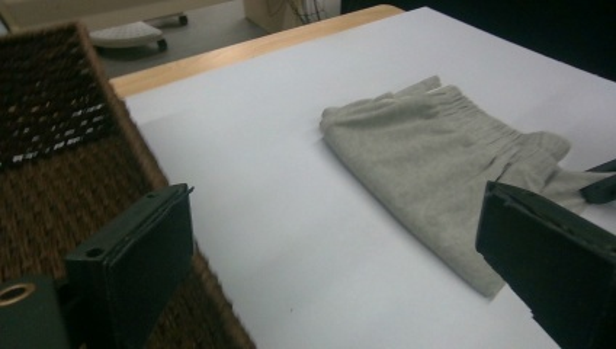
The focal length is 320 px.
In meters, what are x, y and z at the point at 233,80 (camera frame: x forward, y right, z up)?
(0.444, -0.106, 0.133)

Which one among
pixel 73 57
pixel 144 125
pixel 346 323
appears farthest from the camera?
pixel 144 125

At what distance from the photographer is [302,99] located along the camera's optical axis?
16.37 inches

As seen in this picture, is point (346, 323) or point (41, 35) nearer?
point (346, 323)

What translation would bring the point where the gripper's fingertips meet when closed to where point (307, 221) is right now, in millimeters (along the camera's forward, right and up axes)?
(172, -10, -35)

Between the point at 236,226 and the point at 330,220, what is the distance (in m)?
0.085

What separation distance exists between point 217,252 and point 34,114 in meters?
0.226

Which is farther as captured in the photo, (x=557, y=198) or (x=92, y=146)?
(x=92, y=146)

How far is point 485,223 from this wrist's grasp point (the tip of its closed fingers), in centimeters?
4.8

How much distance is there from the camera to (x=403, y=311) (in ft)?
0.763

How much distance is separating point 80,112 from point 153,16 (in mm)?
1263

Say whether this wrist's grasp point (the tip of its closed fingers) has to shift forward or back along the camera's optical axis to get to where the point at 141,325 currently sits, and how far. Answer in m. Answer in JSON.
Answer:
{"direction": "back", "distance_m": 0.046}

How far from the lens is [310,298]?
0.780 ft

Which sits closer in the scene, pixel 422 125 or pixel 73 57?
pixel 73 57

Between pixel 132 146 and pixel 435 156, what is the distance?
0.288 meters

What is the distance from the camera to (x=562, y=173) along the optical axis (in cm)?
31.2

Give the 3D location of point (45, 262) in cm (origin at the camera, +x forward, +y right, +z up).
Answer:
(24.9, -20.9, -7.0)

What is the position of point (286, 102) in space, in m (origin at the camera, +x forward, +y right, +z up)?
(0.410, -0.028, 0.094)

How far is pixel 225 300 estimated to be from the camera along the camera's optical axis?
11.4 cm

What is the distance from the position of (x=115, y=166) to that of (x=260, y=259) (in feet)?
0.610

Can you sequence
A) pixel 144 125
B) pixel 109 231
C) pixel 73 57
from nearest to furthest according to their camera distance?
pixel 109 231 → pixel 73 57 → pixel 144 125

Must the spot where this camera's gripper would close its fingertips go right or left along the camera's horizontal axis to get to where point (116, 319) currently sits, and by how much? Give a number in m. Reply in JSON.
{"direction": "left", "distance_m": 0.046}

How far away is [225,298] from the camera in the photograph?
0.375ft

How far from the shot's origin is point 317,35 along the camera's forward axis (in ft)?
1.938

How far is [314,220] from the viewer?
28.7 centimetres

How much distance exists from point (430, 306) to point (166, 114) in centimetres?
35.4

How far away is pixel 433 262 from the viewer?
10.24 inches
